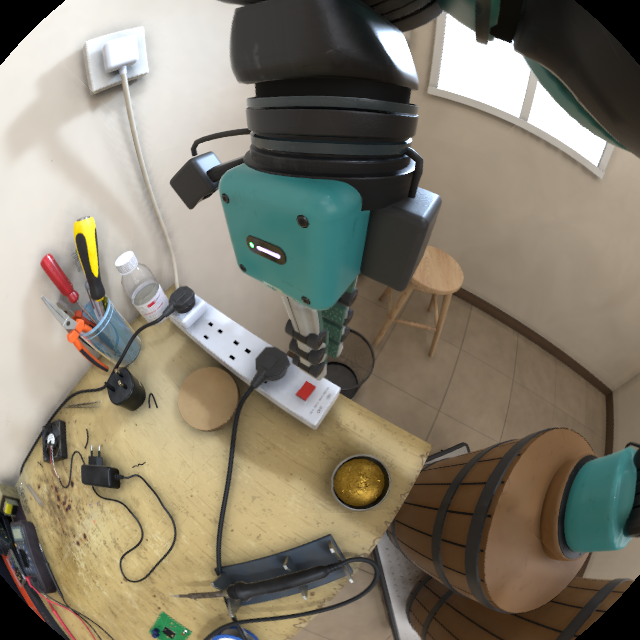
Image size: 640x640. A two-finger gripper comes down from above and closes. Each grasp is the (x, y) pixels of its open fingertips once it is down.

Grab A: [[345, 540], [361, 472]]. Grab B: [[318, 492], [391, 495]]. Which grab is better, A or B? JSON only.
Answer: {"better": "B", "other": "finger_hits_object"}

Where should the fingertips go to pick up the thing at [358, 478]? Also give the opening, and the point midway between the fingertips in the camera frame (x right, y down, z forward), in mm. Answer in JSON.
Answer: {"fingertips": [[350, 516], [363, 447]], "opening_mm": 85, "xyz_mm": [42, 184, 236]}

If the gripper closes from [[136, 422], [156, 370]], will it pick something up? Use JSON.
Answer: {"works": false, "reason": "misses"}

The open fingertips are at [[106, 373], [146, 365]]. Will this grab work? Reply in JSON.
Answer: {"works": false, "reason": "slips"}

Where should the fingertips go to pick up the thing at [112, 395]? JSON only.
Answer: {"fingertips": [[112, 411], [135, 366]]}

